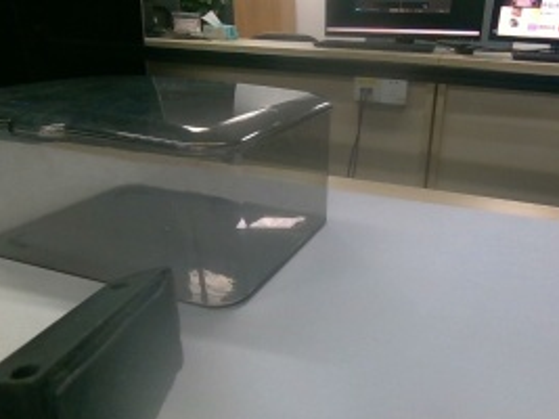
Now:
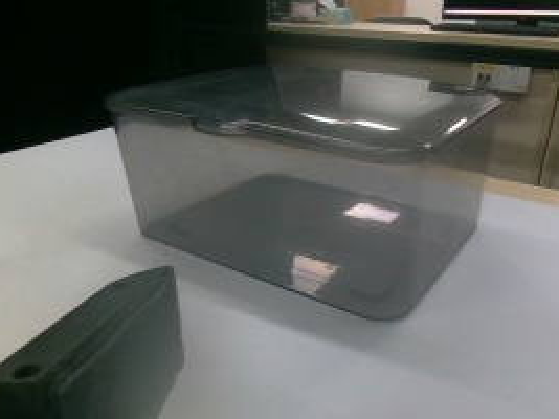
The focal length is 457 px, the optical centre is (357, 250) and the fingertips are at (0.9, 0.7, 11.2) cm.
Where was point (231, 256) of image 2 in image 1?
[74, 263]
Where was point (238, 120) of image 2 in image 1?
[55, 123]
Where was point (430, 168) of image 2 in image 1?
[246, 161]
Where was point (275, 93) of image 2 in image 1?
[107, 98]
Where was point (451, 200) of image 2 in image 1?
[285, 194]
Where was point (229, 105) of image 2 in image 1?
[50, 110]
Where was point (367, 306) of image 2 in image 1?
[204, 296]
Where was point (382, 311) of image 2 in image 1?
[219, 298]
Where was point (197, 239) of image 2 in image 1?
[41, 251]
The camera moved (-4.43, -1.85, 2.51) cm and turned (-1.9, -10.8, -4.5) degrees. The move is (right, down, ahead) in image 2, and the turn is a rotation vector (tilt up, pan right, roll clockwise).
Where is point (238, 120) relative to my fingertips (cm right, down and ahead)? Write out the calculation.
Same point in image 1: (55, 123)
Lens distortion: small
With the camera's turn undone = (55, 123) rotated by (1.9, 10.8, 4.5) degrees = (174, 101)
Parallax in x = 174 - 238 = -64 px
Pixels from centre = 174 - 357 = -183 px
Depth = (focal length × move right - pixels from centre × move ahead) / parallax = (457 × (-4.43) - (-183) × 2.51) / (-64) = (-2024.51 - (-459.33)) / (-64) = -1565.18 / (-64) = 24.5 cm
Right of the camera = (x - centre x) × depth / focal length = (238 - 357) × 24.5 / 457 = -6.4 cm
Down from the camera = (y - centre y) × depth / focal length = (120 - 250) × 24.5 / 457 = -7.0 cm
From the fingertips = (right, down, depth) - fingertips = (-6.4, -7.0, 24.5) - (0.9, 0.7, 11.2) = (-7.3, -7.7, 13.3) cm
Would the fingertips close on that exact spot? no
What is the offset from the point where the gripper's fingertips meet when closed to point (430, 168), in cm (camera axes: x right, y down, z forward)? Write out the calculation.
Same point in image 1: (246, 161)
Lens distortion: small
With the camera's turn undone = (246, 161) rotated by (1.9, 10.8, 4.5) degrees = (341, 143)
Parallax in x = 341 - 430 = -89 px
Pixels from centre = 341 - 357 = -16 px
Depth = (focal length × move right - pixels from centre × move ahead) / parallax = (457 × (-4.43) - (-16) × 2.51) / (-89) = (-2024.51 - (-40.16)) / (-89) = -1984.35 / (-89) = 22.3 cm
Right of the camera = (x - centre x) × depth / focal length = (430 - 357) × 22.3 / 457 = 3.6 cm
Down from the camera = (y - centre y) × depth / focal length = (168 - 250) × 22.3 / 457 = -4.0 cm
From the fingertips = (right, down, depth) - fingertips = (3.6, -4.0, 22.3) - (0.9, 0.7, 11.2) = (2.7, -4.7, 11.1) cm
Would the fingertips close on that exact spot? no
